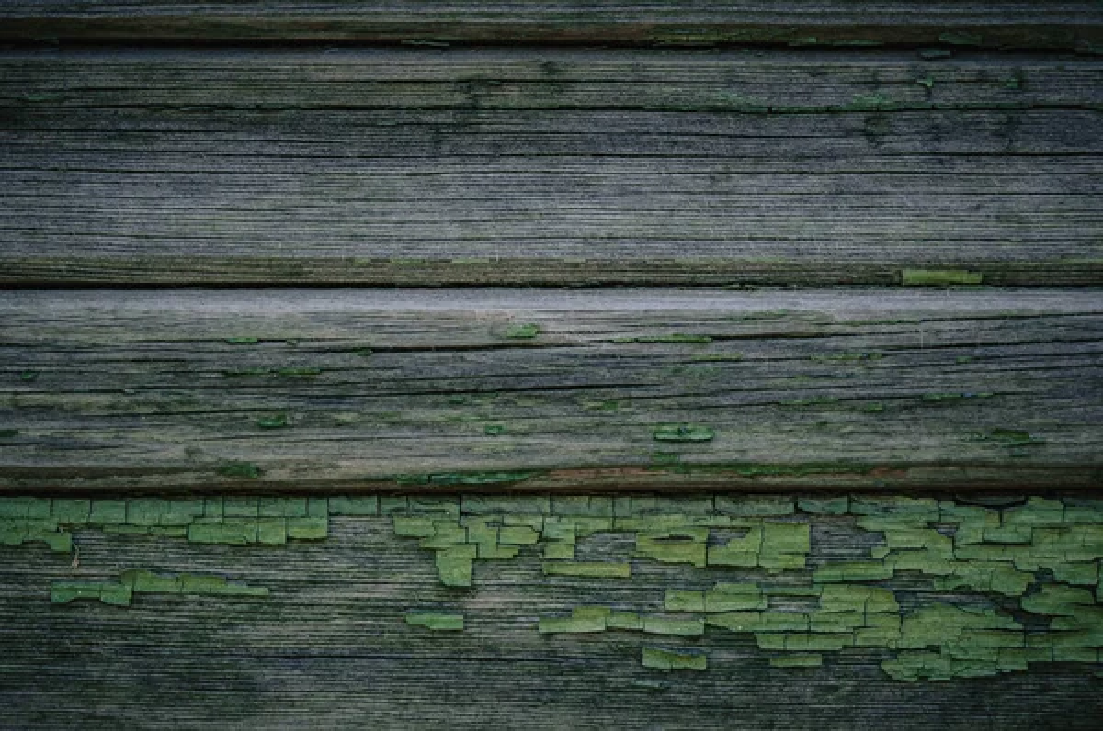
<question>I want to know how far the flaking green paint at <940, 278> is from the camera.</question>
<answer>Roughly 57.2 centimetres</answer>
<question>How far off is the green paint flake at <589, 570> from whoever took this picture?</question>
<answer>Roughly 57.4 centimetres</answer>
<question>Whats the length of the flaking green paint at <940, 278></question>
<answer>Roughly 4.3 centimetres</answer>
